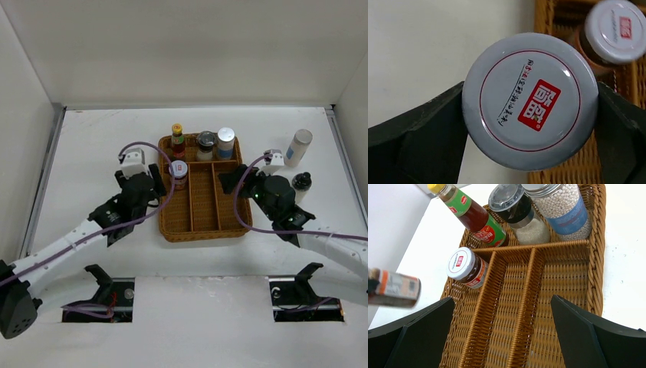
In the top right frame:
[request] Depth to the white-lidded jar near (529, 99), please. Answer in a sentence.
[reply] The distance between the lens and the white-lidded jar near (529, 99) is 12.4 centimetres.
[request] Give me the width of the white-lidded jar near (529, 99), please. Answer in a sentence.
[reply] The width of the white-lidded jar near (529, 99) is 5.9 centimetres.
